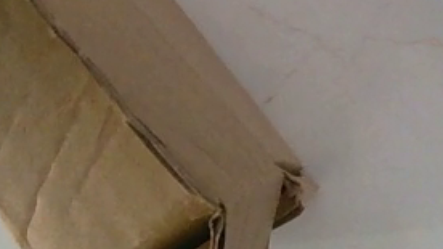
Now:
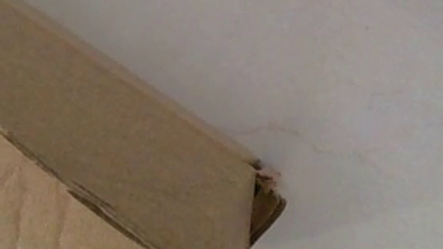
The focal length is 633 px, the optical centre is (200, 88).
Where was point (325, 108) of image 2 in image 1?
out of view
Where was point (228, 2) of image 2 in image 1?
out of view
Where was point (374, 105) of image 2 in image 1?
out of view
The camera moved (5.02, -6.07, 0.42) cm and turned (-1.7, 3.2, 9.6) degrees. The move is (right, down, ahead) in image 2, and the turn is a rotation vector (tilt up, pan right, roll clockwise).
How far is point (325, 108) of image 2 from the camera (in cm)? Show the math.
In image 1: out of view, so can't triangulate
Estimated depth ≈ 27.1 cm
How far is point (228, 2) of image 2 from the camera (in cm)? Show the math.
In image 1: out of view, so can't triangulate
Estimated depth ≈ 28.1 cm
